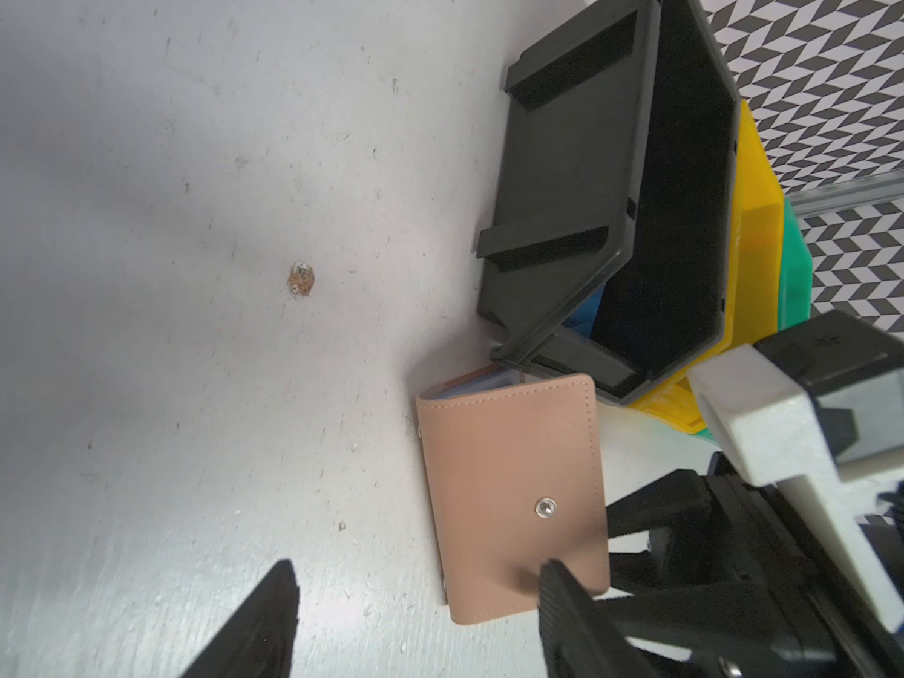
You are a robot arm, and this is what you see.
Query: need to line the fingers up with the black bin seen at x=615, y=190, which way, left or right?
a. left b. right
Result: b.
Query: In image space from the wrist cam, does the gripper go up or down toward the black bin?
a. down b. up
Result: b.
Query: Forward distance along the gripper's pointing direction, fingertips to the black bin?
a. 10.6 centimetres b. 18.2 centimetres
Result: a.
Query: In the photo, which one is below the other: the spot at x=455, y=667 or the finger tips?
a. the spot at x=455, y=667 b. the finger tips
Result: a.
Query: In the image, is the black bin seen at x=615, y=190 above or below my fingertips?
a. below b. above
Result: b.
